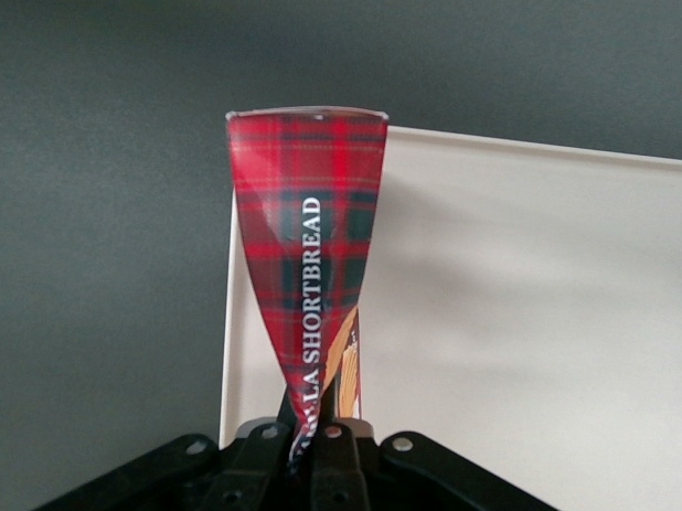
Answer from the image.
> What distance separates the tartan red cookie box near (310, 242) from the camera?
A: 18.8 centimeters
B: 10.1 centimeters
B
> How far into the scene is the surface at (518, 421), counting from the camera?
A: 15.5 centimeters
B: 27.9 centimeters
C: 8.6 centimeters
B
> How far is the cream tray near (513, 319) from me, looking through this camera?
A: 27.1 centimeters
B: 117.5 centimeters
C: 44.1 centimeters
D: 72.0 centimeters
A
> Has the surface at (472, 448) got more than 20 centimeters of space between it and the camera?
A: Yes
B: No
A
> need distance the tartan red cookie box near (310, 242) to the cream tray near (513, 319)
A: 21.0 centimeters
B: 4.3 centimeters
C: 7.3 centimeters
D: 12.4 centimeters
A
> At what distance from the camera does the surface at (54, 481) appear?
A: 44.8 centimeters
B: 25.0 centimeters
B
